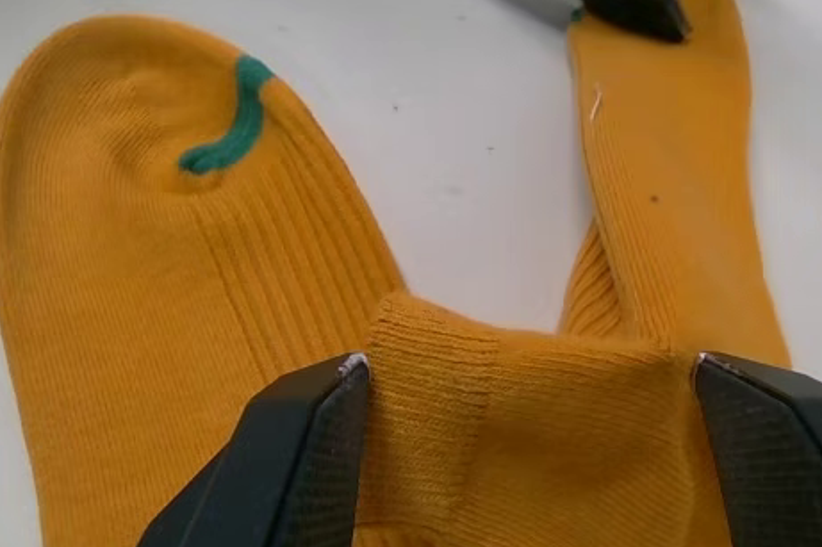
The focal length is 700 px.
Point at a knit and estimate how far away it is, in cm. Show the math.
Pixel: (186, 248)
Opposite edges: (24, 425), (776, 327)
Span in the image = √((776 - 24)² + (425 - 327)²) = 758 px
Actual span ≈ 15.0 cm
Depth = focal length × actual span / span in the image = 700 × 15.0 / 758 = 13.9 cm
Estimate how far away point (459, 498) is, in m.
0.10
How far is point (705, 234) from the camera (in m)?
0.15
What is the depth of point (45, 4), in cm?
19.9
